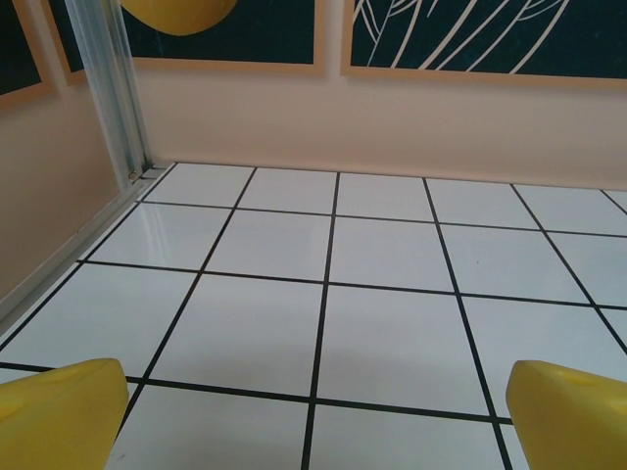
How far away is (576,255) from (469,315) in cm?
14.0

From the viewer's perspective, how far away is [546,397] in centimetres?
8.0

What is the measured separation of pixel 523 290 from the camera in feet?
0.968

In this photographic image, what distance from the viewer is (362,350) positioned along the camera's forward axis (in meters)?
0.246

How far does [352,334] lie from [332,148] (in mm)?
285

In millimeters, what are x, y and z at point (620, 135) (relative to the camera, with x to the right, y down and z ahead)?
(352, -116, 437)

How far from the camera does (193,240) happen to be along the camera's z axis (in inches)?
13.48

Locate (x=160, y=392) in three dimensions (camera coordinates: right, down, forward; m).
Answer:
(-0.086, 0.088, 0.219)

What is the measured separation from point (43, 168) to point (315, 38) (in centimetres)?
30.7

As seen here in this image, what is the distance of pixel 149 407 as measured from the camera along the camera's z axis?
211 mm

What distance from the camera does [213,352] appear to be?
242 millimetres

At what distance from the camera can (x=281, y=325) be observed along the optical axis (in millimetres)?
262

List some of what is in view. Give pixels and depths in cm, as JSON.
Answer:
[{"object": "aluminium post", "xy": [119, 92], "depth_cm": 45.3}]

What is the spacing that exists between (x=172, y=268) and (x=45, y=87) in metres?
0.232

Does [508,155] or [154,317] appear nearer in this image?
[154,317]

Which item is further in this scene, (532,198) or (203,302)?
(532,198)

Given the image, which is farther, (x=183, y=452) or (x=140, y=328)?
(x=140, y=328)

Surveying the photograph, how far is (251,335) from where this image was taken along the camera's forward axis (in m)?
0.254
